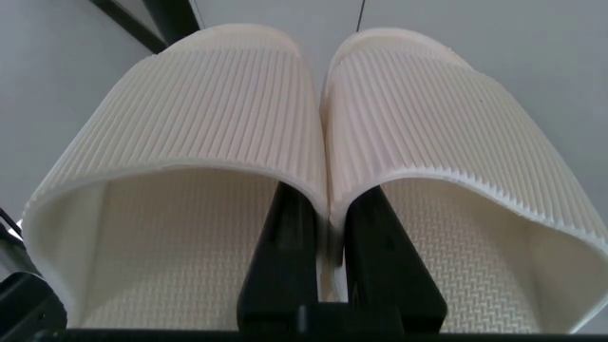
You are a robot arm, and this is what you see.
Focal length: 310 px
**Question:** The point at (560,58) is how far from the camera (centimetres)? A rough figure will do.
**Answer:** 38 cm

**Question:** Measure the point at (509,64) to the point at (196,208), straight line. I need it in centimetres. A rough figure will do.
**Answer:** 43 cm

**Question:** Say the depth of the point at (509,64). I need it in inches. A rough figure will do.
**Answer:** 16 in

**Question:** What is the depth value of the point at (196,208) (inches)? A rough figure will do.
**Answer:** 5 in

